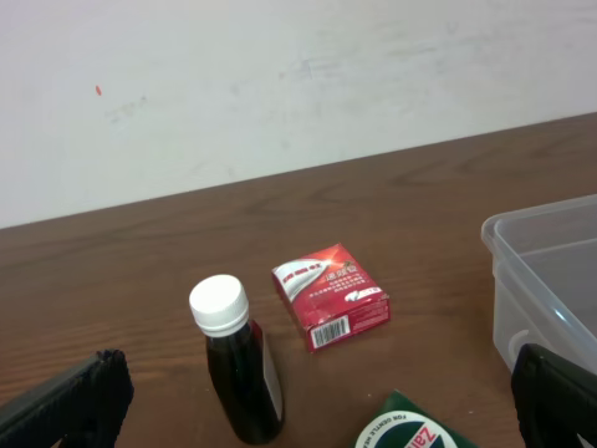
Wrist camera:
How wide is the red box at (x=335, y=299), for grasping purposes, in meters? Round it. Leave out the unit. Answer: 0.07
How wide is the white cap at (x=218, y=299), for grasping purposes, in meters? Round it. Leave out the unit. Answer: 0.03
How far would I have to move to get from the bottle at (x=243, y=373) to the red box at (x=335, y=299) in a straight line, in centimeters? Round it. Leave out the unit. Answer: 11
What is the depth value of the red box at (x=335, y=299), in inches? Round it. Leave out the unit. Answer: 12
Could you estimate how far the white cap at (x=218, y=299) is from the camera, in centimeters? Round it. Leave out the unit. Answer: 22
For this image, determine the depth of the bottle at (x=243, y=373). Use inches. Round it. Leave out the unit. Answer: 9
